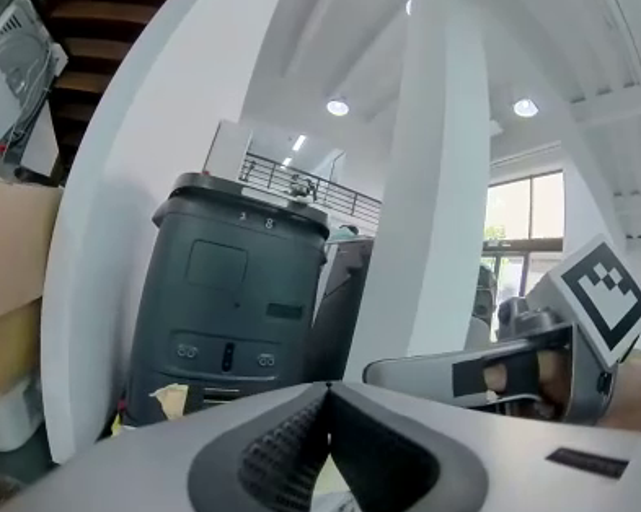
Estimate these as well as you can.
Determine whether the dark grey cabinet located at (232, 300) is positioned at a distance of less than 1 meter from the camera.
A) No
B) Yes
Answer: B
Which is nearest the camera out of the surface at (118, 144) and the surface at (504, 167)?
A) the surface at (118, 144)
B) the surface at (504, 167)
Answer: A
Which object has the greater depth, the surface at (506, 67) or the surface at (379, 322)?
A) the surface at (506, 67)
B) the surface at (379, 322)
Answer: A
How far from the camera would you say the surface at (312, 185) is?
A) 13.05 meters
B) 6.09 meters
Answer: B
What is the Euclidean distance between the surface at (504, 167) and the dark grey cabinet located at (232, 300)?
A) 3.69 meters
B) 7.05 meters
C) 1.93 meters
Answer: B
